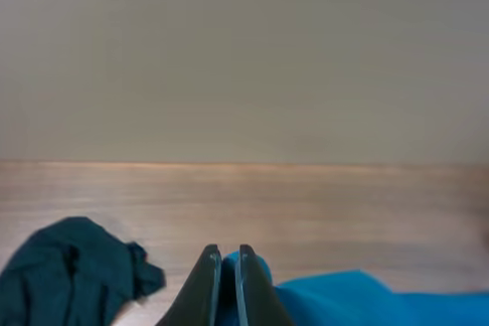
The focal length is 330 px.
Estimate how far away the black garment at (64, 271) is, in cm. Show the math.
Actual size: about 25.4 cm
Edge pixels: (2, 271), (162, 271)
Apparent size = 162 - 2 = 160 px
Distance = focal length * actual size / apparent size = 330 * 25.4 / 160 = 52.4 cm
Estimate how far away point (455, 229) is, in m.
0.618
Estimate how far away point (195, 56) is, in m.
0.504
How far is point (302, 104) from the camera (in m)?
0.583
